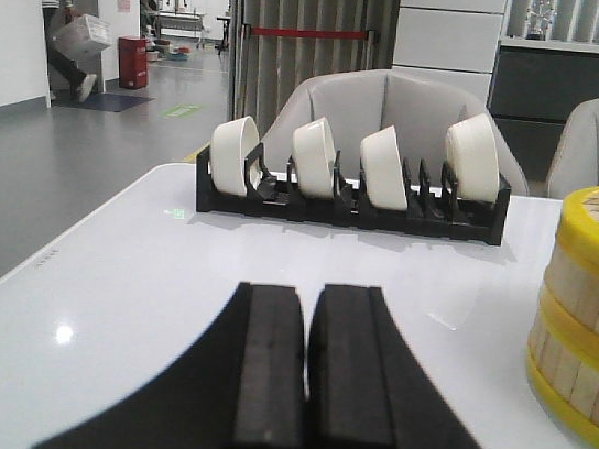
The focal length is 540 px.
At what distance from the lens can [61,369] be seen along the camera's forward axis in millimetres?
409

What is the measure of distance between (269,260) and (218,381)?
0.525 m

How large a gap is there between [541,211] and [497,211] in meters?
0.197

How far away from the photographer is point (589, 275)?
14.22 inches

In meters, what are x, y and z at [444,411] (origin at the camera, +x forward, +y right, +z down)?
(0.080, 0.021, 0.027)

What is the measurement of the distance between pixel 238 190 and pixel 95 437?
654 millimetres

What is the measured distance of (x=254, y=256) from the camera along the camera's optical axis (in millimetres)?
612

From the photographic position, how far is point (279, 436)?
0.244 ft

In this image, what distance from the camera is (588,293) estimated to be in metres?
0.363

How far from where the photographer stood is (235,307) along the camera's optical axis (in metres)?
0.103

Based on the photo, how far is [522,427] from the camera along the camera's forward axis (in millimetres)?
386

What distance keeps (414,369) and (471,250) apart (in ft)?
2.013

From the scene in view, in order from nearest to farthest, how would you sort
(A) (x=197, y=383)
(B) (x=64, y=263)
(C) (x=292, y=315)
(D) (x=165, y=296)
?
(A) (x=197, y=383) < (C) (x=292, y=315) < (D) (x=165, y=296) < (B) (x=64, y=263)

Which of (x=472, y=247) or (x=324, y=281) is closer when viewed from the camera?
(x=324, y=281)

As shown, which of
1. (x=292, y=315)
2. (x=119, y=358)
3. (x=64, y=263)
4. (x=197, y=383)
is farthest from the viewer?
(x=64, y=263)

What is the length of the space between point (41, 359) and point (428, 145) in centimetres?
77.1

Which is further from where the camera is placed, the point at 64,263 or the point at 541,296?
the point at 64,263

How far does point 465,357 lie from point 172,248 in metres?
0.335

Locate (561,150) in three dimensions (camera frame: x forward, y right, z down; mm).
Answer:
(993, 484, -138)

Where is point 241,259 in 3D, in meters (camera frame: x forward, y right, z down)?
(0.603, -0.064, 0.038)

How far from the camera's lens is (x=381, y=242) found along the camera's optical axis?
2.209ft

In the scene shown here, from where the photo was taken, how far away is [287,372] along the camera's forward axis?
0.286 ft

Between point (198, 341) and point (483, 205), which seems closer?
point (198, 341)
